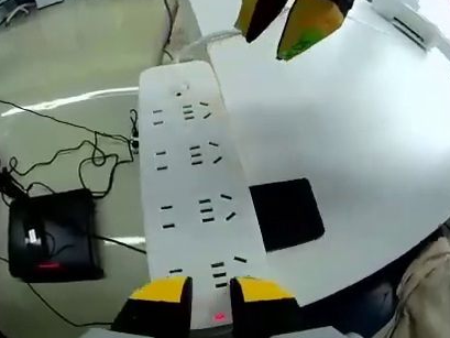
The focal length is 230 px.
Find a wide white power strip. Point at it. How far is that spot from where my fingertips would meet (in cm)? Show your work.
Where the fingertips would meet: pixel (202, 259), depth ≈ 12.4 cm
Wide white power strip: pixel (202, 230), depth ≈ 14.0 cm
Forward = object depth - fingertip depth = 14.0 - 12.4 = 1.6 cm
Right of the fingertips ≈ 0.0 cm
Down from the fingertips ≈ -1.3 cm
Distance = sqrt(forward^2 + right^2 + down^2) = sqrt(1.6^2 + 0.0^2 + (-1.3)^2) = 2.1 cm
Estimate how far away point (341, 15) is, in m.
0.089
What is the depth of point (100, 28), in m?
1.655
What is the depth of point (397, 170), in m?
0.202
